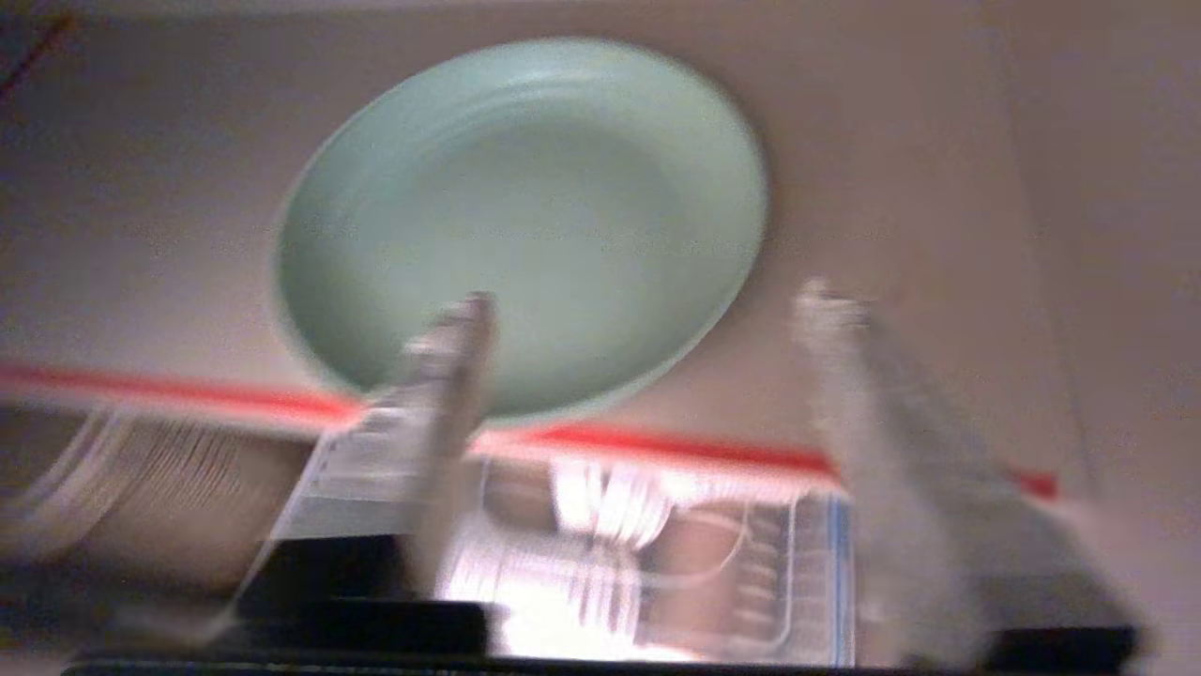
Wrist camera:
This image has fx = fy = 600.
The dish: how wide (m)? Leave out the unit.
0.211
